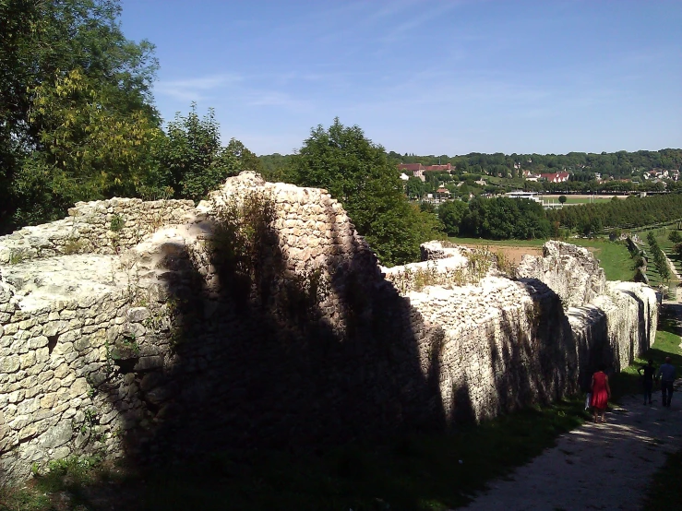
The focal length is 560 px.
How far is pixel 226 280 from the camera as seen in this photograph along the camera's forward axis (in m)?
6.92

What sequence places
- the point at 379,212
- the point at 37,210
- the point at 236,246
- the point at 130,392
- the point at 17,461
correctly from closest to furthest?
the point at 17,461, the point at 130,392, the point at 236,246, the point at 37,210, the point at 379,212

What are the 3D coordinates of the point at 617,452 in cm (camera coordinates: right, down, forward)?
(551, 392, 1113)

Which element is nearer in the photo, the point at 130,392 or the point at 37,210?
the point at 130,392

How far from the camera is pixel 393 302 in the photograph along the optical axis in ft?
31.6

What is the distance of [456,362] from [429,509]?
421 centimetres

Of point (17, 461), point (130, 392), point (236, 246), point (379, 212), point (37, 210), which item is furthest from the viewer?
point (379, 212)

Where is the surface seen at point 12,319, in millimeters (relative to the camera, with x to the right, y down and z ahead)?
(-2858, 558, 4867)

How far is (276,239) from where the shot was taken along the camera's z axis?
25.0 feet

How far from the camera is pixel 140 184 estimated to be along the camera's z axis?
1912 cm

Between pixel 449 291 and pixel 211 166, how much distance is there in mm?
10697

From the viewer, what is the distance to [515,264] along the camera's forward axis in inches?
779

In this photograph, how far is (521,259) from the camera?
20281mm

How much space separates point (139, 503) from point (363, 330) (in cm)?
458

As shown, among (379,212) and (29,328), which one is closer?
(29,328)

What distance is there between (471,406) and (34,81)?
15.8 m

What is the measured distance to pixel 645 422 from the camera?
14.1 metres

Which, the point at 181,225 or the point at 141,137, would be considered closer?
the point at 181,225

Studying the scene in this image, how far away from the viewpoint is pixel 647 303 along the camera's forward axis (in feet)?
95.2

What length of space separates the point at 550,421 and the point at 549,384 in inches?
90.3

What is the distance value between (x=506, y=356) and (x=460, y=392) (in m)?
2.23

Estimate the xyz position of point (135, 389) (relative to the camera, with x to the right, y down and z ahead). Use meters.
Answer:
(-2.15, 1.40, 5.85)

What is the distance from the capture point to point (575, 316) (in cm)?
1867
